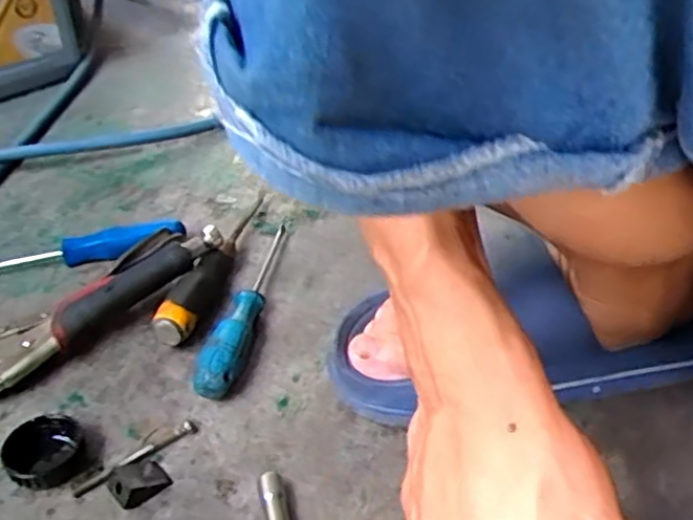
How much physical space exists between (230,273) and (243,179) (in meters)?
0.165

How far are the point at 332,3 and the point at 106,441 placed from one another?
0.371 metres

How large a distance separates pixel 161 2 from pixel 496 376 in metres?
1.033

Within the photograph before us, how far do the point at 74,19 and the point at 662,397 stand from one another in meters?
0.857

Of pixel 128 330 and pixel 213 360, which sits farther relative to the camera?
pixel 128 330

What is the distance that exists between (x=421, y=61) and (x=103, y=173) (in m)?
0.642

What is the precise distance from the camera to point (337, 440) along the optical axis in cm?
42.9

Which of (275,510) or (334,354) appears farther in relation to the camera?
(334,354)

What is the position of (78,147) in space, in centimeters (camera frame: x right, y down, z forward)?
(-28.9, -12.1, 74.8)

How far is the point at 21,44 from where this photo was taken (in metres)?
0.872

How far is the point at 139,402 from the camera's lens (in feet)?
1.492

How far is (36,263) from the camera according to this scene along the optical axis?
57.3cm

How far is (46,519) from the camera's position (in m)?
0.387

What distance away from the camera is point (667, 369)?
0.454m

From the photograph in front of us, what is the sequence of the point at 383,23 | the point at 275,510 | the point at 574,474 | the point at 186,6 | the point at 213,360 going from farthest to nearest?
the point at 186,6
the point at 213,360
the point at 275,510
the point at 574,474
the point at 383,23

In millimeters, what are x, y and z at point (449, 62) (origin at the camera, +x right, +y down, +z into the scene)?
(20, -39, 140)

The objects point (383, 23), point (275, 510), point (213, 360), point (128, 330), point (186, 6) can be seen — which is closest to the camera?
point (383, 23)

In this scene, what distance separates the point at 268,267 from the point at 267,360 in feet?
0.324

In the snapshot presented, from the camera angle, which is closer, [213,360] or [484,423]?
[484,423]

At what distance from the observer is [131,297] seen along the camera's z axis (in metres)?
0.508

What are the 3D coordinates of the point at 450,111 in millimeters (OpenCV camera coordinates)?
(22, -32, 152)

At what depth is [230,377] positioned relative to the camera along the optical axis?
44.6cm

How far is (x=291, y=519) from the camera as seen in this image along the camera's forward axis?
38.1cm
